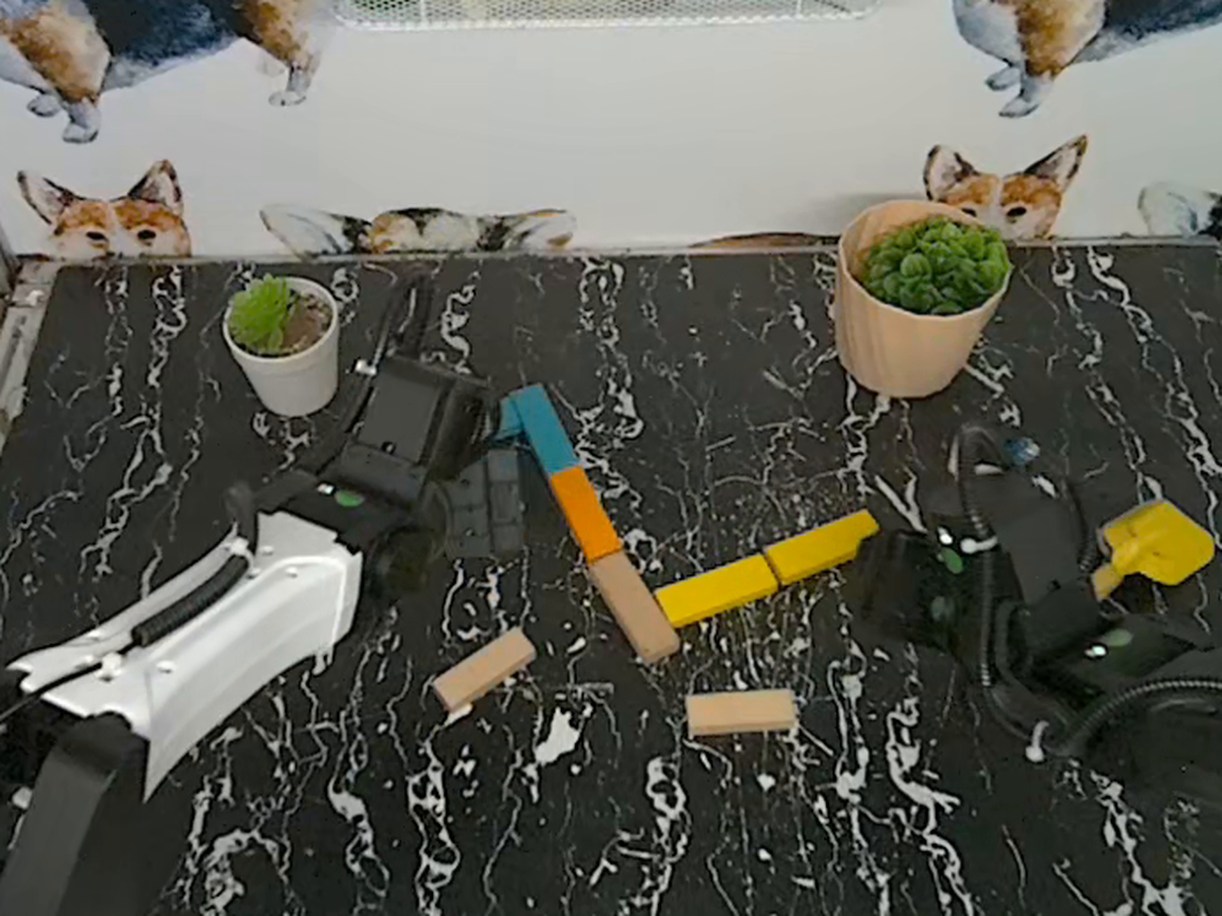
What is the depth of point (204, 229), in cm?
125.9
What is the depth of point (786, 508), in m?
1.065
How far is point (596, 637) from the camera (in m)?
0.989
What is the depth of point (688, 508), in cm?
106.4
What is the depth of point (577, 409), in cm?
112.6
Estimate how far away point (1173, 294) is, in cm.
122.0
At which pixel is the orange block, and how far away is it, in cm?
(589, 524), 104.3 cm
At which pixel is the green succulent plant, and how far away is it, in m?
(934, 266), 1.064 m
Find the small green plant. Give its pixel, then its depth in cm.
(262, 308), 105.3 cm
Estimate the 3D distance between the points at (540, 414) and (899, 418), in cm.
30.5
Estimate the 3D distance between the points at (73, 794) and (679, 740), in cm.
54.7
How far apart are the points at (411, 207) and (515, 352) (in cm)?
18.1
